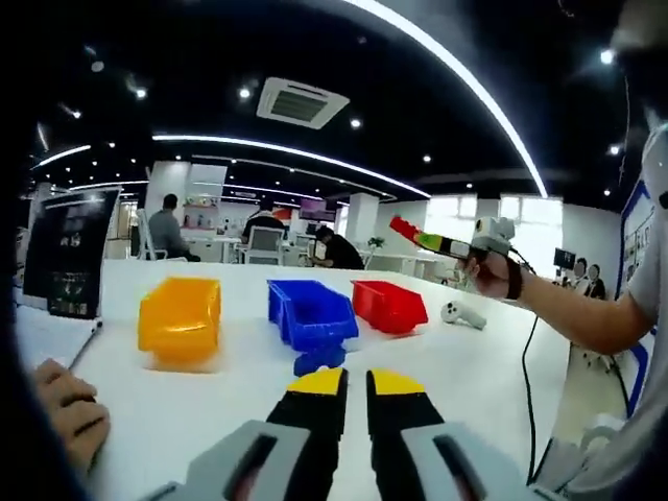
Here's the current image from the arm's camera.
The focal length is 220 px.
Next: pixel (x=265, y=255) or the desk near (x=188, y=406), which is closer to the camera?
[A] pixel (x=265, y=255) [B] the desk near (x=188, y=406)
B
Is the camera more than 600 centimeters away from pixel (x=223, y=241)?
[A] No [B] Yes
A
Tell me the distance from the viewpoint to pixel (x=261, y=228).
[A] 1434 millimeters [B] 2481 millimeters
B
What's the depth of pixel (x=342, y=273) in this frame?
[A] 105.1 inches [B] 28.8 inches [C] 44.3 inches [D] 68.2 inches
C
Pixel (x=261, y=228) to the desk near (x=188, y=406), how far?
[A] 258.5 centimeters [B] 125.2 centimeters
A
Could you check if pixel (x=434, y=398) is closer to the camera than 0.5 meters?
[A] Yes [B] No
A
